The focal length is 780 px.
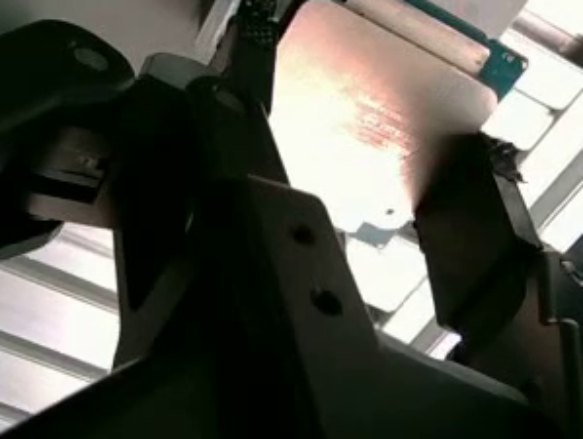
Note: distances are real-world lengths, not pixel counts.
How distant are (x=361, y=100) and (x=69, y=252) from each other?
16.3 centimetres

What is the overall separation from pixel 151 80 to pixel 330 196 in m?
0.051

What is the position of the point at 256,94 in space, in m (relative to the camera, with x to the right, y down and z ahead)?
(-0.005, -0.019, 0.116)

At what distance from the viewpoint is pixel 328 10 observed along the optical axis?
0.428 feet

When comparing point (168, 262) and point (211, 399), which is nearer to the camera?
point (211, 399)

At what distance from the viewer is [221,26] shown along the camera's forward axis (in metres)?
0.198

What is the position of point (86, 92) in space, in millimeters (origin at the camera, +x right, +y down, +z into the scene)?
(-26, -16, 99)

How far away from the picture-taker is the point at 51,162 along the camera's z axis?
102 mm

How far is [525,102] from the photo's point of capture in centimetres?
23.1

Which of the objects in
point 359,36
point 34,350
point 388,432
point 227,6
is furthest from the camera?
point 34,350

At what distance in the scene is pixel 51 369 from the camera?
0.308 m

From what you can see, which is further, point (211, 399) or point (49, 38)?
point (49, 38)

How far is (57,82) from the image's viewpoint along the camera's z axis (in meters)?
0.097

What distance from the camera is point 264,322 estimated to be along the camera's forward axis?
76 mm

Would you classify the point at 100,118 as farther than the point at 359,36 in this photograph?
No

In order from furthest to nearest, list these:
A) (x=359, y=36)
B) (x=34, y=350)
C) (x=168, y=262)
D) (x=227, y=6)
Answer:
(x=34, y=350), (x=227, y=6), (x=359, y=36), (x=168, y=262)

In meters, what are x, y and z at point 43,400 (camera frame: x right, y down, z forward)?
(-0.100, 0.073, 0.319)

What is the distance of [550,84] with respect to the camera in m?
0.227

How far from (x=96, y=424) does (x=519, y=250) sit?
0.263 feet

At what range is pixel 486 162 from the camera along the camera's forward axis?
14.1cm

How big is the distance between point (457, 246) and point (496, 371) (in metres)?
0.035
